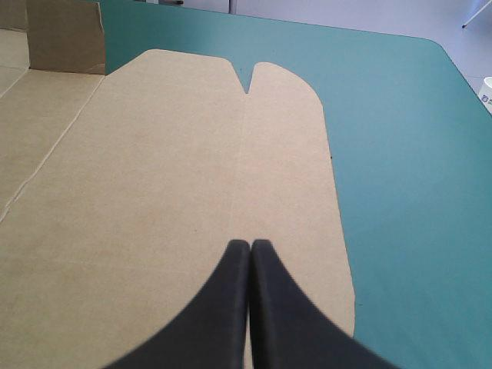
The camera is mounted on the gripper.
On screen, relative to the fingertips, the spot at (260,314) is lower.
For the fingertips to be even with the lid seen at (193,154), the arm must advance 27.2 centimeters.
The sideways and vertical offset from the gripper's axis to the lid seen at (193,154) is 5.6 centimeters left and 5.5 centimeters down.
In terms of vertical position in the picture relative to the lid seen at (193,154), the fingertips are further down.
